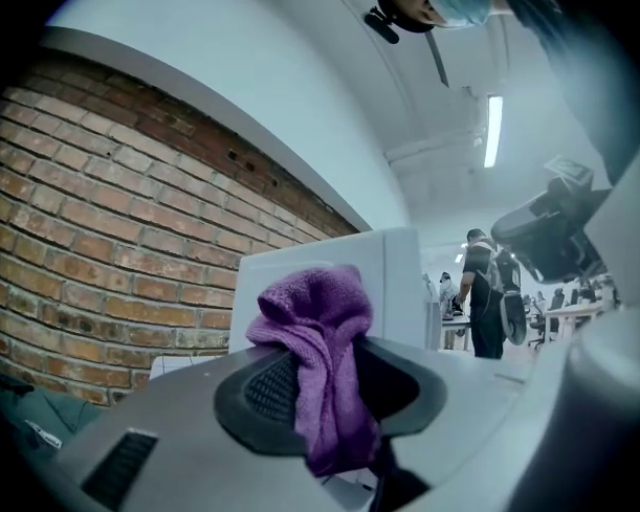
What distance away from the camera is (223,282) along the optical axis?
42.2cm

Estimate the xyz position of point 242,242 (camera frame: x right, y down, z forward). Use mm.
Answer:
(-250, -45, 484)

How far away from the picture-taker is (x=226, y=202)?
450mm

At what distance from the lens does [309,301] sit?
0.330 ft

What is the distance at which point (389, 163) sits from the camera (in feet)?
6.38

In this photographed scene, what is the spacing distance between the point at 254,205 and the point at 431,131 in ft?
8.21

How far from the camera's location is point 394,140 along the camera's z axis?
1.82m

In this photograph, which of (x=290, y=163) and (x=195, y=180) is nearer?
(x=195, y=180)

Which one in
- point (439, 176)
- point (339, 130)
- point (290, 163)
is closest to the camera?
point (290, 163)

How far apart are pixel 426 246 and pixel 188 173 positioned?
3.58 metres

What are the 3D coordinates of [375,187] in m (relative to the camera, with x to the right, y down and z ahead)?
(0.460, -0.572, 1.225)

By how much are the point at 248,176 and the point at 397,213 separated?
1.88 meters

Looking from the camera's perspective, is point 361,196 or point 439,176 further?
point 439,176

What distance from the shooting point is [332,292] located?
0.334 ft

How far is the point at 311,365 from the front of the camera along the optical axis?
0.281 ft

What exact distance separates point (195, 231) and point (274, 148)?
0.39 metres

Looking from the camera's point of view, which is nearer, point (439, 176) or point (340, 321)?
point (340, 321)

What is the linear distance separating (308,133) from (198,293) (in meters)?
0.72

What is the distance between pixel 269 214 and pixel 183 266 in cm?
34.3

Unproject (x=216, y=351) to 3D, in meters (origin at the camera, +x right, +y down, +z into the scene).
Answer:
(-0.298, 0.270, 0.365)

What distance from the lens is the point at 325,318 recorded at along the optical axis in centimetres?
10.0

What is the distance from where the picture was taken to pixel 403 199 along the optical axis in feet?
8.49

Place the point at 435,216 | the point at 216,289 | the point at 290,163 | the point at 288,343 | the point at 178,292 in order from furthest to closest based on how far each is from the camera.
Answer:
the point at 435,216
the point at 290,163
the point at 216,289
the point at 178,292
the point at 288,343
